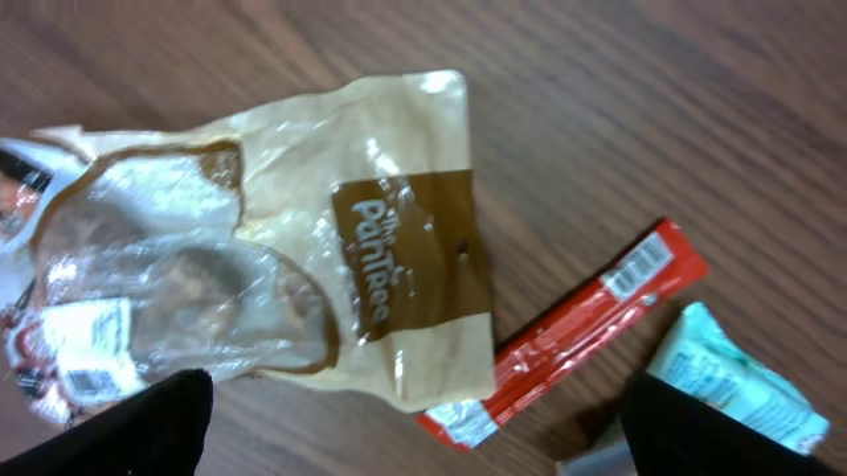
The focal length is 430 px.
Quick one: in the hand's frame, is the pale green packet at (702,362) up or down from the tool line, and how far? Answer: Move 6 cm down.
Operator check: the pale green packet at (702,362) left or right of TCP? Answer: It's right for the pale green packet at (702,362).
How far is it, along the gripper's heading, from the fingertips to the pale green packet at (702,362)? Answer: 8 cm along the approach axis.
